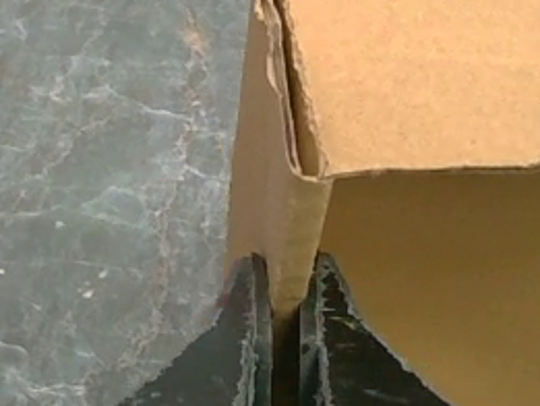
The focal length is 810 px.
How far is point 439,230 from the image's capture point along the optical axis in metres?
0.18

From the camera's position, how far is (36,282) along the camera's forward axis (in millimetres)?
300

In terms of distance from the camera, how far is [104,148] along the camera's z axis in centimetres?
35.1

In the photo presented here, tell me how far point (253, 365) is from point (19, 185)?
0.25 meters

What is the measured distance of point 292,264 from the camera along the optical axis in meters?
0.11

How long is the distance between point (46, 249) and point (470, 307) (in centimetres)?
17.6

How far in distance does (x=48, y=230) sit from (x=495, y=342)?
18.3 cm

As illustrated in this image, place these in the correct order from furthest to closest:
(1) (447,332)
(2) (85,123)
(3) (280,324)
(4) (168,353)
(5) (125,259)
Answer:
(2) (85,123) → (5) (125,259) → (4) (168,353) → (1) (447,332) → (3) (280,324)

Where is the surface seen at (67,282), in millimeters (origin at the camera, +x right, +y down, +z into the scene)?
(-74, 29, 302)

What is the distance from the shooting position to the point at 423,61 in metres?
0.12

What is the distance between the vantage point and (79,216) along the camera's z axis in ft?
1.06

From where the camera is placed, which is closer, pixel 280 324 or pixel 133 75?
pixel 280 324

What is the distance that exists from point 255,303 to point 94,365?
0.588 feet

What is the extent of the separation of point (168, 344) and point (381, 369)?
20.9 cm

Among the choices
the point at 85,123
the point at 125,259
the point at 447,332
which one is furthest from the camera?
the point at 85,123

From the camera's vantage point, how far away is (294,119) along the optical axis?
0.371ft

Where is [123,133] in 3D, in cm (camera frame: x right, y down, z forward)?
(-6.4, -3.1, 36.0)

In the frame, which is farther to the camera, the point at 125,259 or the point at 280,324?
the point at 125,259

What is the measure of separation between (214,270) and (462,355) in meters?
0.14

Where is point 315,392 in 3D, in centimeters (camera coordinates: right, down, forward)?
(0.5, 2.1, 8.9)

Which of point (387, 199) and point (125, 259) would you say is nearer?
point (387, 199)

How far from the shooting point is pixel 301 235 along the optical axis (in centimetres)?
10.9

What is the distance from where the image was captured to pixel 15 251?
0.31 m
